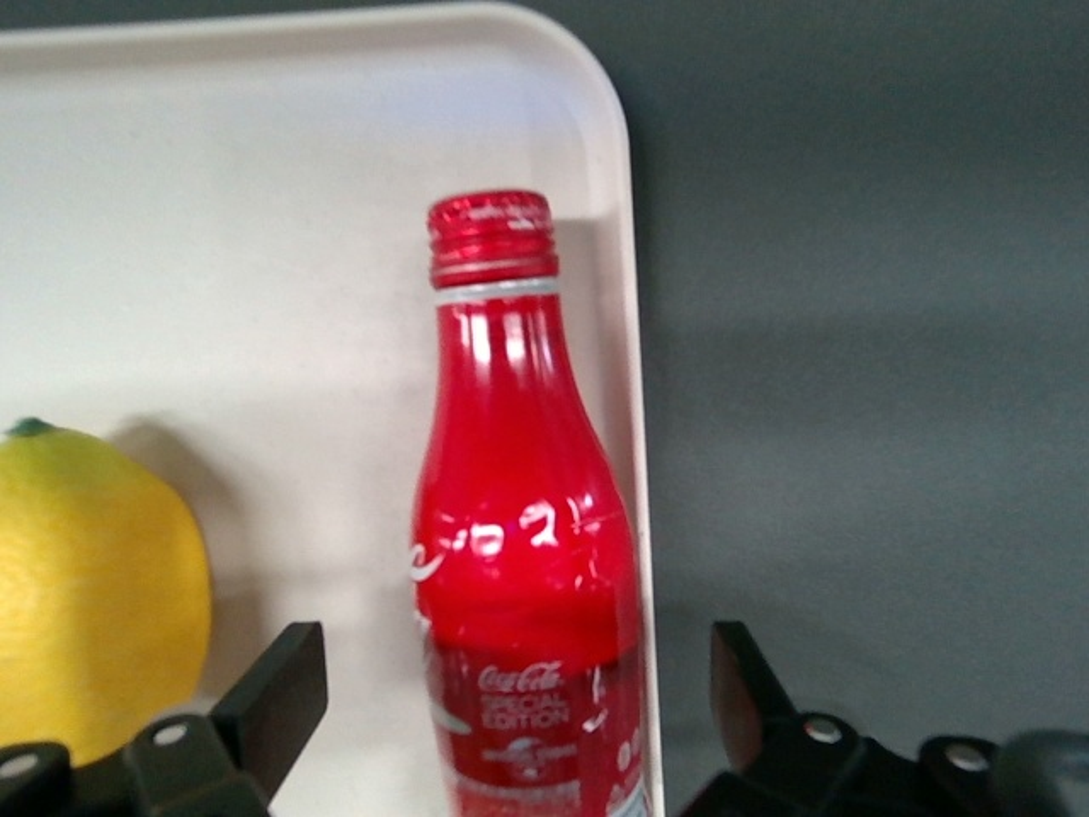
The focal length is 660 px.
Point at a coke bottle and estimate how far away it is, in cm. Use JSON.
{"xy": [519, 562], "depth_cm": 13.3}
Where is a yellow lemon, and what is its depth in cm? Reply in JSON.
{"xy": [94, 577], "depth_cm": 13.9}
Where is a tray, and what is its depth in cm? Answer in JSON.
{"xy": [256, 205], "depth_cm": 16.8}
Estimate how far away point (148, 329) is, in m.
0.172
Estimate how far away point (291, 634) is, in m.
0.133
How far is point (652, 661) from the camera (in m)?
0.182
